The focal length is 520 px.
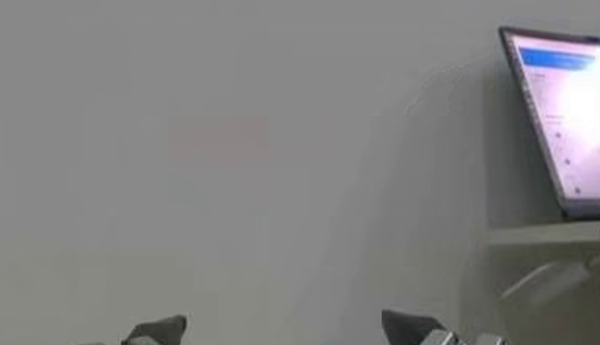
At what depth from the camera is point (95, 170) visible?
513mm

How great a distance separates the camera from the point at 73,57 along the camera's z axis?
0.522 meters

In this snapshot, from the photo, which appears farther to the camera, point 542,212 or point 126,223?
point 542,212

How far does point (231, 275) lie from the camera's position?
1.759 feet

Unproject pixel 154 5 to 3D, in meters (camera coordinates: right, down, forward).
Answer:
(-0.155, -0.177, 0.555)

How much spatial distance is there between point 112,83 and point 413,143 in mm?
344

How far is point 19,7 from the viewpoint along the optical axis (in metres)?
0.513

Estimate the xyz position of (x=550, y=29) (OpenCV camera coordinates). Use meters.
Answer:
(0.326, -0.186, 0.708)

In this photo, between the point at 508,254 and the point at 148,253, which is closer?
the point at 148,253

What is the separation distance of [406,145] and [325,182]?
0.362ft

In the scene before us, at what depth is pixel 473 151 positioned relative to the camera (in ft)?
2.112

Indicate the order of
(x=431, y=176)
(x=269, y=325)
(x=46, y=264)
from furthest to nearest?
(x=431, y=176) → (x=269, y=325) → (x=46, y=264)

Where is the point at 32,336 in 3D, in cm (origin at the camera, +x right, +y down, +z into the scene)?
(-25.7, 15.7, 47.1)

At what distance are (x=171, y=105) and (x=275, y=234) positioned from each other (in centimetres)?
17.5

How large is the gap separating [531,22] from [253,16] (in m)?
0.370

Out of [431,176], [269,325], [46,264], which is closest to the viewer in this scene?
[46,264]

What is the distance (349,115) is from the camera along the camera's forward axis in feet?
1.984

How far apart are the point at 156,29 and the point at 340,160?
24.5 centimetres

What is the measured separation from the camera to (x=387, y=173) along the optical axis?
606 millimetres

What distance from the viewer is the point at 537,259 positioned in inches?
23.44

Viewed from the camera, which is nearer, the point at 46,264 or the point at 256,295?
the point at 46,264

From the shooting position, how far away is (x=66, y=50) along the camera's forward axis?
52.1cm

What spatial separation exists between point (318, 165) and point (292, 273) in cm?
12.4
